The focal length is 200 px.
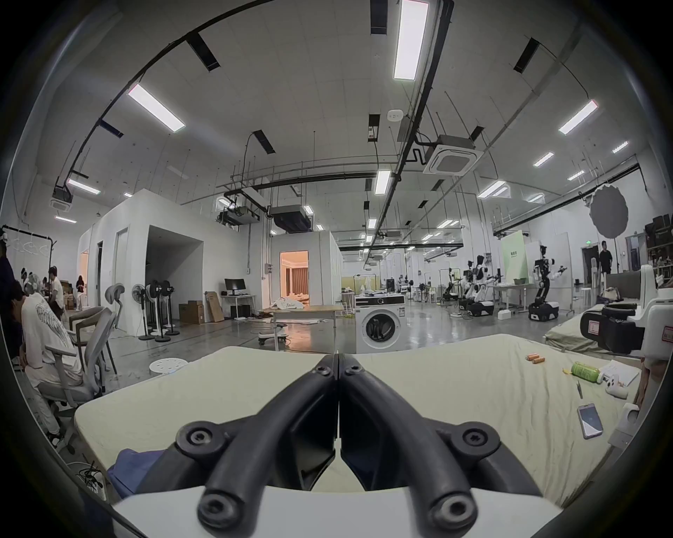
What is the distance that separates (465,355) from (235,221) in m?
7.367

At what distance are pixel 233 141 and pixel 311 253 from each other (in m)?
4.831

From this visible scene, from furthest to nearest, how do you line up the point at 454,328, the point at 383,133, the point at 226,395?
the point at 383,133
the point at 454,328
the point at 226,395

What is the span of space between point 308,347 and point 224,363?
2.411 m

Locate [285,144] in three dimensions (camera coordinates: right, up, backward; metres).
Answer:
(-1.618, 3.929, -5.315)

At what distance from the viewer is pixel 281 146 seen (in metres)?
5.415

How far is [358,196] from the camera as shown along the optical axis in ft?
30.151

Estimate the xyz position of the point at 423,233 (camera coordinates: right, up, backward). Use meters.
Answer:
(4.277, 1.793, -9.188)

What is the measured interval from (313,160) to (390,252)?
5208 millimetres

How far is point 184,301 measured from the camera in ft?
15.542

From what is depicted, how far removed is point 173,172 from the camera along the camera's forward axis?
5289 millimetres

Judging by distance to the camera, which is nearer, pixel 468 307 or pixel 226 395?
pixel 226 395

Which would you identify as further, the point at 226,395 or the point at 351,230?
the point at 351,230

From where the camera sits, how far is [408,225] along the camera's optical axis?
31.825 ft

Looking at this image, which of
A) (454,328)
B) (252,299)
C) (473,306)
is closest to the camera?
(454,328)

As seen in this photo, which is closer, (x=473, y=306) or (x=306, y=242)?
(x=473, y=306)

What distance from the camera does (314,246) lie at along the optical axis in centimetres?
751.0

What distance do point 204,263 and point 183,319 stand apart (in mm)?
1768

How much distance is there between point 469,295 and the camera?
498.9 cm

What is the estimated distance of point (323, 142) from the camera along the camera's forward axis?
535.7 centimetres

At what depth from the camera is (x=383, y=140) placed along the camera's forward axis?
5.257m

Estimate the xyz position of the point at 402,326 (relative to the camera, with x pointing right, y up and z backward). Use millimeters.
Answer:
(786, -688, -2231)

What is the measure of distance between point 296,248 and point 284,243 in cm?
51.3
